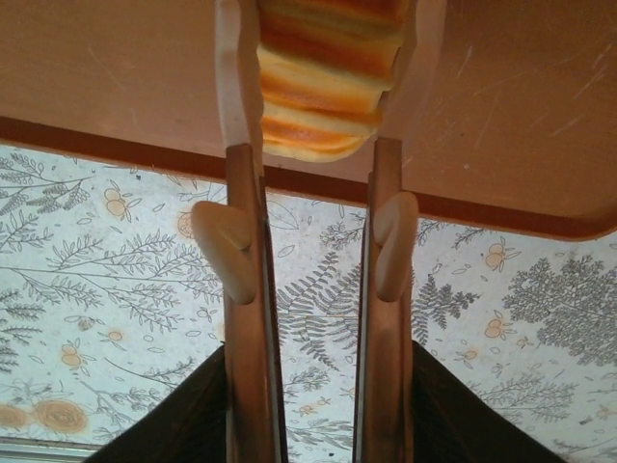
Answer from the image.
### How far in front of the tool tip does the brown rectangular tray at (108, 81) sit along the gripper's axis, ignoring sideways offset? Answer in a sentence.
In the gripper's forward direction, the gap from the tips to the brown rectangular tray at (108, 81) measures 119 mm.

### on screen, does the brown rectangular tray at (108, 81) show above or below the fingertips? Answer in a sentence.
In the photo, the brown rectangular tray at (108, 81) is above the fingertips.

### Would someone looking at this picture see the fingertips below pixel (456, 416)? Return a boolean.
False.

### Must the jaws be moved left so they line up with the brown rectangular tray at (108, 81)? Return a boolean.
True

